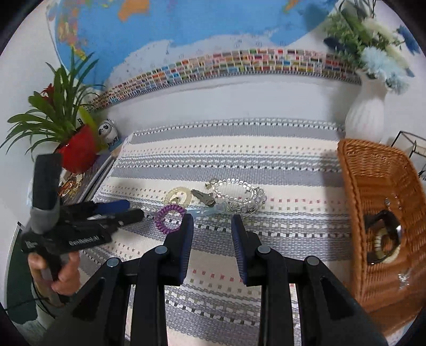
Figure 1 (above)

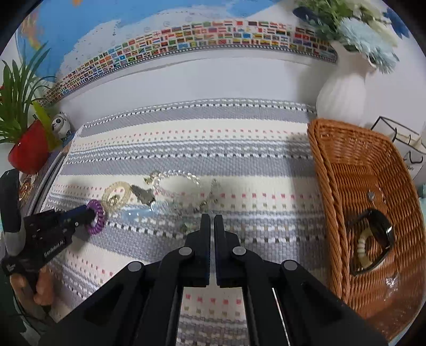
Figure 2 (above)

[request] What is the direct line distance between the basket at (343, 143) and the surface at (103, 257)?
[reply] 14.7 inches
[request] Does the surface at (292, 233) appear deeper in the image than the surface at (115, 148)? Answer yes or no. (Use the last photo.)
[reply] no
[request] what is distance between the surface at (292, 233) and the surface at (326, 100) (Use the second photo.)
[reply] 8.5 inches
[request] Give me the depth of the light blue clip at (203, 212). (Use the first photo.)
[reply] 10.1 inches
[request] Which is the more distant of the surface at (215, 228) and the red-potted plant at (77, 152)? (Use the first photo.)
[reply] the red-potted plant at (77, 152)
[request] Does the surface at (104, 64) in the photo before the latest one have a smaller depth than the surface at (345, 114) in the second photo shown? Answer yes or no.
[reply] no
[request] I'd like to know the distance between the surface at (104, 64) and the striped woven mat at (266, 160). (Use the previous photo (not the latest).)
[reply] 20.2 inches
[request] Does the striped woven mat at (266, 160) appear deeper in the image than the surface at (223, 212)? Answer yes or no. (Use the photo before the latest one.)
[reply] yes
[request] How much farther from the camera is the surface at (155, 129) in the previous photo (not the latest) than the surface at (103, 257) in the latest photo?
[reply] 11.3 inches
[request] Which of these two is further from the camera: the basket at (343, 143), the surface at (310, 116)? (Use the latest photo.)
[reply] the surface at (310, 116)
